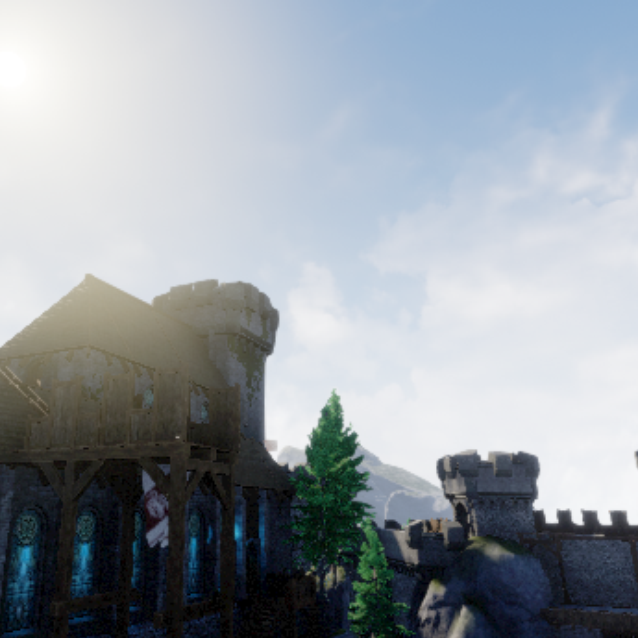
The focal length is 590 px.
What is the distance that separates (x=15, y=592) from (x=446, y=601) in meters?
38.8

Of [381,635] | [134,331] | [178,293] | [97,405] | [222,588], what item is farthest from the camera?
[381,635]

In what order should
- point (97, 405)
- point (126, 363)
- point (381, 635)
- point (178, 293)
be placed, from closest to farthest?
point (97, 405)
point (126, 363)
point (178, 293)
point (381, 635)

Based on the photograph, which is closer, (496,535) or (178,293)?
(178,293)

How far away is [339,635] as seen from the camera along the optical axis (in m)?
33.0

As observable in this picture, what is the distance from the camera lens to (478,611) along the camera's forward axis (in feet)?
154

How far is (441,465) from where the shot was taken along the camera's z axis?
58.9 m

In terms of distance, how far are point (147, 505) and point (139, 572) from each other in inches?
298

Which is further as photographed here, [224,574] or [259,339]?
[259,339]

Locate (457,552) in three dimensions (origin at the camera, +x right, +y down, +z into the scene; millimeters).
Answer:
(10861, 19467, 51737)

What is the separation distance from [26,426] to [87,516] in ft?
18.7

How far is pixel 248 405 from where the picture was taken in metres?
43.1

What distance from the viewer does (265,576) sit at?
112 feet

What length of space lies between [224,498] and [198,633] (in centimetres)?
1271

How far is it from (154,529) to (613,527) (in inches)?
1861

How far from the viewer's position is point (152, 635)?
77.0 ft

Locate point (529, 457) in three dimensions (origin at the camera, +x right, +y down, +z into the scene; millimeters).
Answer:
(17387, 12109, 54903)

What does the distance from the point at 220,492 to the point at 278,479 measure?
21.6 metres

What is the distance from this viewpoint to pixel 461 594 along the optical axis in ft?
160

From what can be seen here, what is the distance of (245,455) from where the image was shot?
3634 centimetres

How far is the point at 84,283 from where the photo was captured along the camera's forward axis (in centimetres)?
3179

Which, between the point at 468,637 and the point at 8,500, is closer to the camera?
the point at 8,500

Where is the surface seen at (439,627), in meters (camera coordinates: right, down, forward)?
(8.71, 23.96, 47.86)
